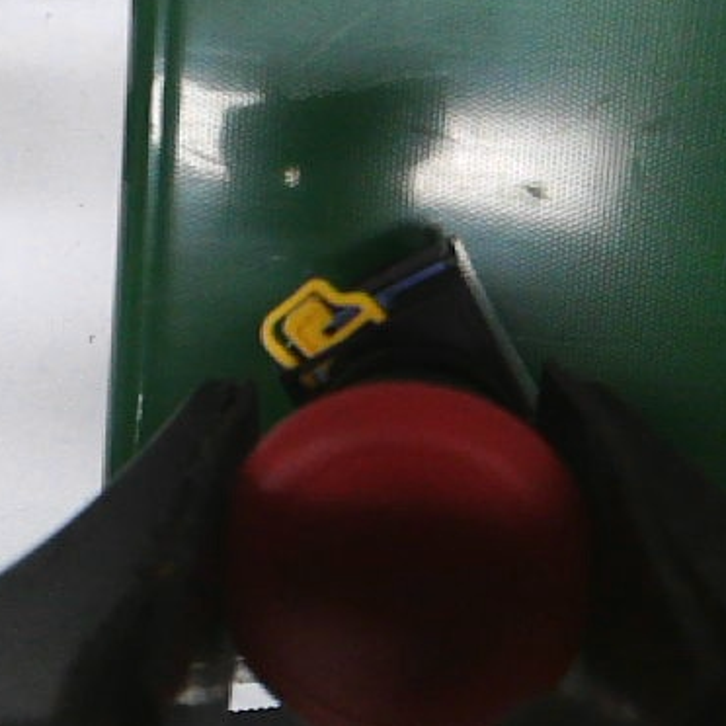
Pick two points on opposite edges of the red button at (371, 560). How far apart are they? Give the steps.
Real size: about 3.7 cm
Opposite edges: (229, 560), (586, 560)
Apparent size = 586 - 229 = 357 px
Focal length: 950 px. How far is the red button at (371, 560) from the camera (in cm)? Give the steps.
Distance from the camera = focal length * real size / apparent size = 950 * 3.7 / 357 = 9.8 cm
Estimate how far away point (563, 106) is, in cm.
17.8
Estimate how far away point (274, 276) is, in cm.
17.9
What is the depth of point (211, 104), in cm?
17.6
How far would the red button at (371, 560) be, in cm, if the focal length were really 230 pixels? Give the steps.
Distance from the camera = focal length * real size / apparent size = 230 * 3.7 / 357 = 2.4 cm
